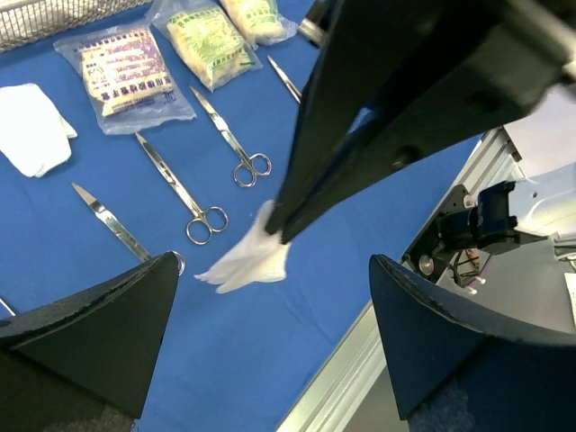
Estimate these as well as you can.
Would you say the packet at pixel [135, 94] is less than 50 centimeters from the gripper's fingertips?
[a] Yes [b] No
[a]
